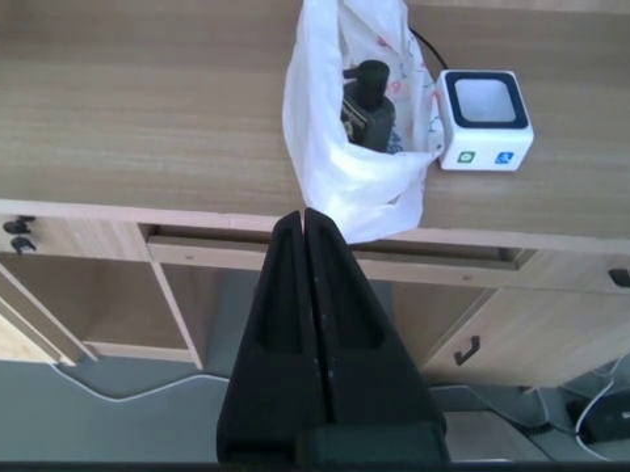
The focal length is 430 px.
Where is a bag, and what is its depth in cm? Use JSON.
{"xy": [360, 182], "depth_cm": 38.9}
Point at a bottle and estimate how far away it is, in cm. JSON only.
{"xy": [366, 105], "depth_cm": 44.1}
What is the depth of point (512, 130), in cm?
48.5
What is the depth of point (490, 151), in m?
0.50
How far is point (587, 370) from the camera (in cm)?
86.9
